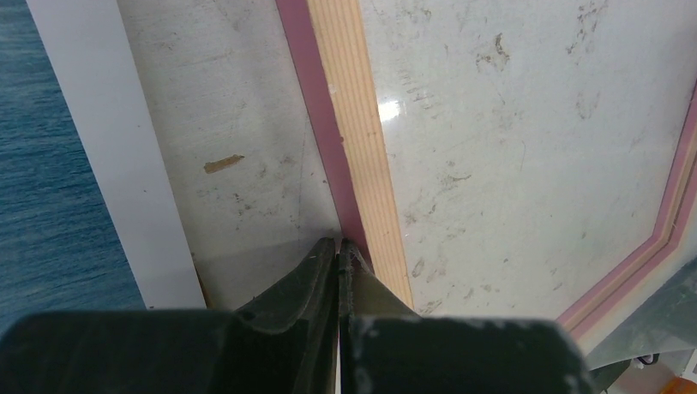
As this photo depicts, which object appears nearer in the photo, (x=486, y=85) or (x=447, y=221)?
(x=486, y=85)

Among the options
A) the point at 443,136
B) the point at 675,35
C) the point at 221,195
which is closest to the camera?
the point at 221,195

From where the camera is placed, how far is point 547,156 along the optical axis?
8.36 inches

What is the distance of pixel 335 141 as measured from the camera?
119 mm

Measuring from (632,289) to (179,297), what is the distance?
411 mm

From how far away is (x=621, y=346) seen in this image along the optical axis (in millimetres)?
442

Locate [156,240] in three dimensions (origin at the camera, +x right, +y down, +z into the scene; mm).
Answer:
(-57, 13, 109)

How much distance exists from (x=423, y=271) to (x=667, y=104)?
9.42 inches

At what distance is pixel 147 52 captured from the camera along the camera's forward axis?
0.314ft

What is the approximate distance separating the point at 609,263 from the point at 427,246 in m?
0.250

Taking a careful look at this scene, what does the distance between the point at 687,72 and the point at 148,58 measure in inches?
13.89

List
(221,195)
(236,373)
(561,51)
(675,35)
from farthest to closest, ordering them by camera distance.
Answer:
(675,35) > (561,51) > (221,195) > (236,373)

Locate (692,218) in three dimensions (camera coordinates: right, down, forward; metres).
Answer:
(0.327, 0.021, 0.346)

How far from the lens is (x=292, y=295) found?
8.7cm

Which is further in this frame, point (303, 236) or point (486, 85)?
point (486, 85)

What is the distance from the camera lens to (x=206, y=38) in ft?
0.335

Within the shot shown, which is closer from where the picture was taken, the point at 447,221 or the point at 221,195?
the point at 221,195

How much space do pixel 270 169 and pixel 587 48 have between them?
0.598ft

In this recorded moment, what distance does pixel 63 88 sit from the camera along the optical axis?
86 mm

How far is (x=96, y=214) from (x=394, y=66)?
0.107 m

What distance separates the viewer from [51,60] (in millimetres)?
83

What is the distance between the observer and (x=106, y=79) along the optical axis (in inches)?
3.52

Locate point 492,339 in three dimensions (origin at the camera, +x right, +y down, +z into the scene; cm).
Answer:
(1.2, 1.2, 3.1)
